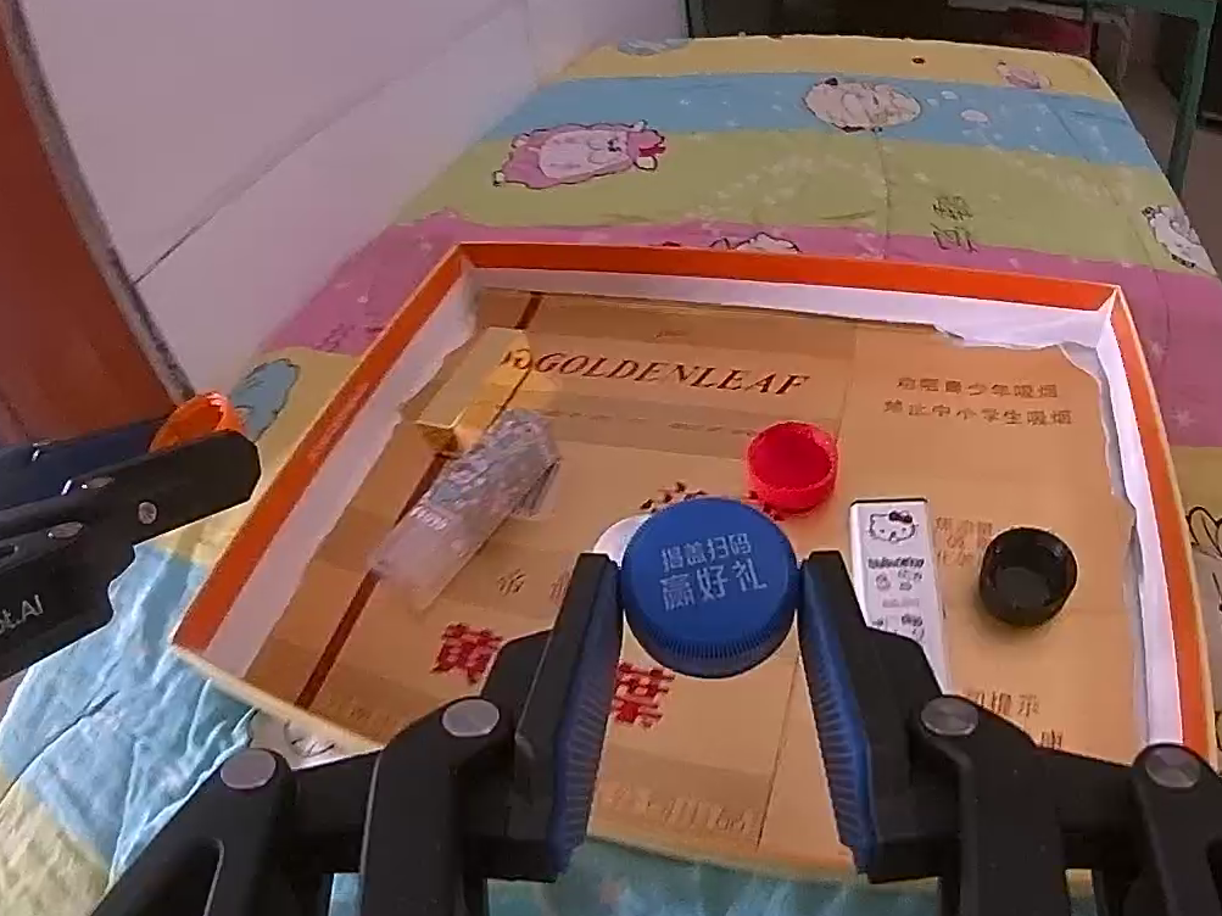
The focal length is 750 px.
Prompt: Not the length, the width: how wide is the red cap at pixel [792, 463] in m? A rough figure will do.
Response: 0.03

Prompt: What's nearer the camera in this picture, the black cap at pixel [1024, 575] or the blue cap at pixel [710, 585]?
Response: blue cap

Prompt: Range to the red cap at pixel [792, 463] in m? A rough figure will do.
Response: 0.25

